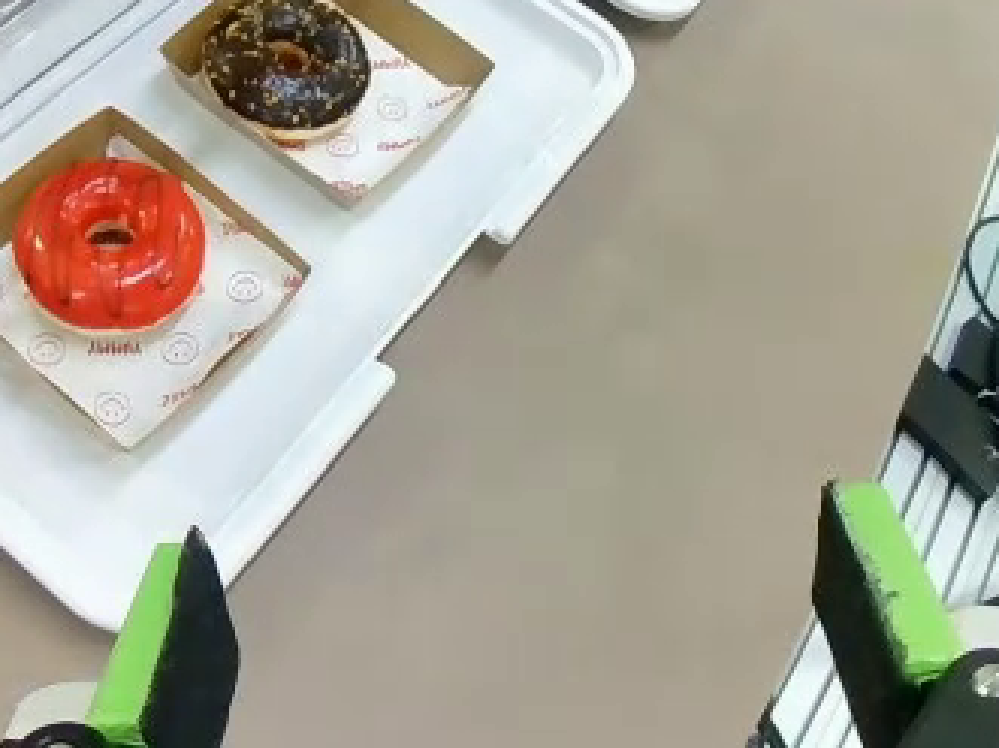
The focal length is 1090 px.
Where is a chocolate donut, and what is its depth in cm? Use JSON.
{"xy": [285, 61], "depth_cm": 59.5}
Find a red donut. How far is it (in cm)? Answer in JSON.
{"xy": [110, 236], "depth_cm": 52.2}
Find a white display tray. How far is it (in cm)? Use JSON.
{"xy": [76, 508], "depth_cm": 46.0}
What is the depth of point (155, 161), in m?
0.548
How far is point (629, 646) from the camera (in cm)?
49.4
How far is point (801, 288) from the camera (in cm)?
63.0
